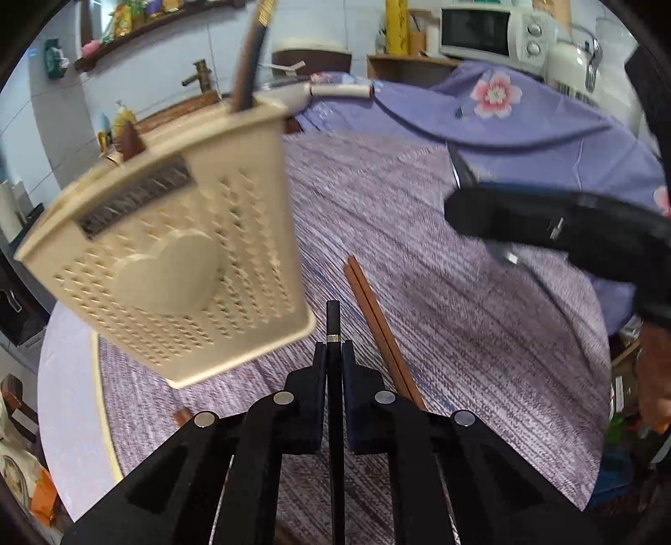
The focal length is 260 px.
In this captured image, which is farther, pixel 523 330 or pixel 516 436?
pixel 523 330

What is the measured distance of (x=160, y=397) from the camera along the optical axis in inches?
6.11

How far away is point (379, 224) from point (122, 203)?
0.239 meters

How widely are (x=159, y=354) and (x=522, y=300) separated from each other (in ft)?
0.957

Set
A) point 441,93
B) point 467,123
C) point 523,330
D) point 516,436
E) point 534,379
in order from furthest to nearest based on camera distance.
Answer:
point 441,93
point 467,123
point 523,330
point 534,379
point 516,436

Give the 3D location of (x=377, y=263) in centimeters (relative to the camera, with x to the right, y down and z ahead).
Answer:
(3.8, -1.7, 23.2)

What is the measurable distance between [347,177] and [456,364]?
28.3cm

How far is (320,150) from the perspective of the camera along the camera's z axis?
1.401 feet

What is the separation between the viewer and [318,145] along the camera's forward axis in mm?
446

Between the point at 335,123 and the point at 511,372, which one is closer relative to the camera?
the point at 511,372

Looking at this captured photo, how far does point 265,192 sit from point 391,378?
0.137 metres

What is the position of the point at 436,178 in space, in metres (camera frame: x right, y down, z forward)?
(0.148, -0.152, 0.336)

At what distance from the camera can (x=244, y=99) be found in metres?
0.108

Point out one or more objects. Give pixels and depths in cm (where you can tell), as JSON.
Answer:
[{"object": "bench", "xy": [482, 336], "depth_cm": 17.3}, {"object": "cream utensil holder", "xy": [168, 268], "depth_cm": 9.6}, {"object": "black chopstick", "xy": [334, 325]}]

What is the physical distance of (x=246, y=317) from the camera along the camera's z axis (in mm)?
147

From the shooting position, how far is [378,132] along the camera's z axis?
616 mm

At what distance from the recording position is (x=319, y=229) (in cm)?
26.9

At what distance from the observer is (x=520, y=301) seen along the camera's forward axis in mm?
190
